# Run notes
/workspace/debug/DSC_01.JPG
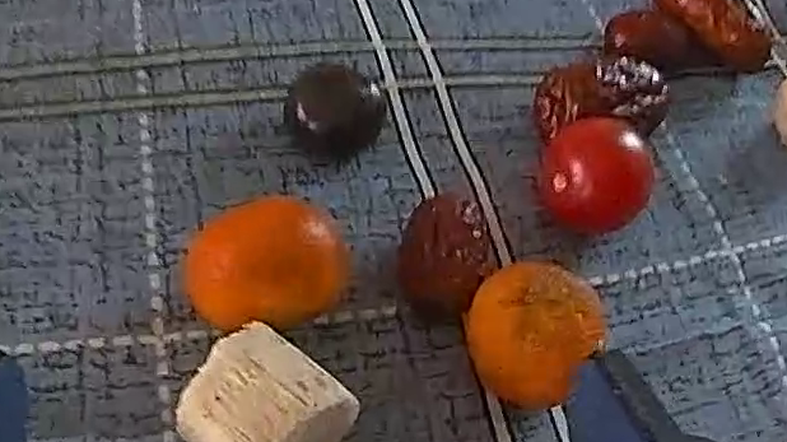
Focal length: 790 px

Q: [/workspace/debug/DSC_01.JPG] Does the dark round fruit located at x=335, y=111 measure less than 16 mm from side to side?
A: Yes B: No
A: B
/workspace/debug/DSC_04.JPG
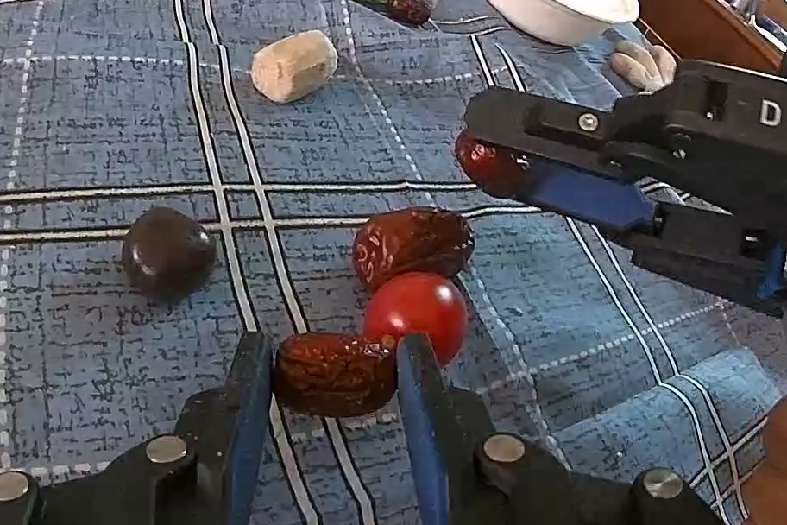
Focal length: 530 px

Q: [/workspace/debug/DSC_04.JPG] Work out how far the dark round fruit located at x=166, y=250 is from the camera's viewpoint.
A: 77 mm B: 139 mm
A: B
